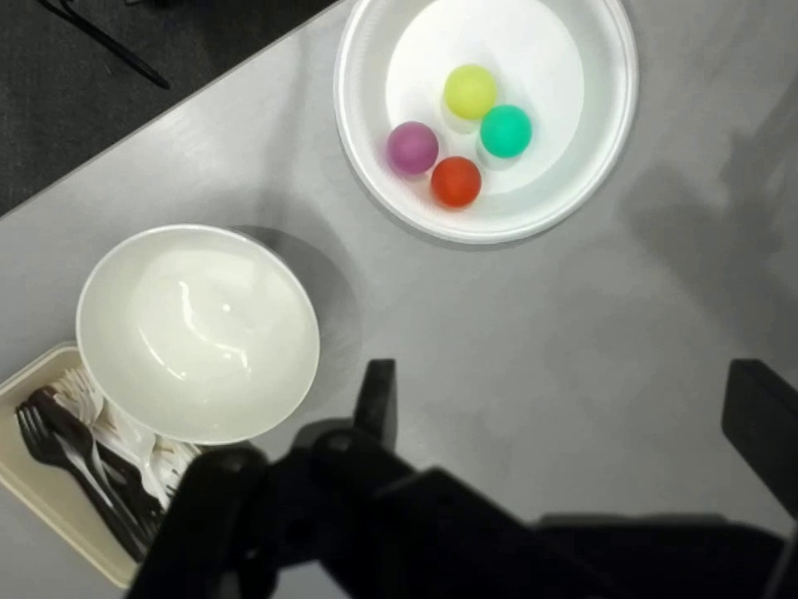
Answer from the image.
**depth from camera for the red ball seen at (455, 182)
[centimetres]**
45.5 centimetres

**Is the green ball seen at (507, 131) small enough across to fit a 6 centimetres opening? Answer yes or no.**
yes

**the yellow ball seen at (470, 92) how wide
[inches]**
1.5 inches

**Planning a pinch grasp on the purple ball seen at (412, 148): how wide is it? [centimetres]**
4.0 centimetres

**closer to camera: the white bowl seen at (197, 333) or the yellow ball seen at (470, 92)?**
the yellow ball

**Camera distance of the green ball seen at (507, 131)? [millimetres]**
448 millimetres

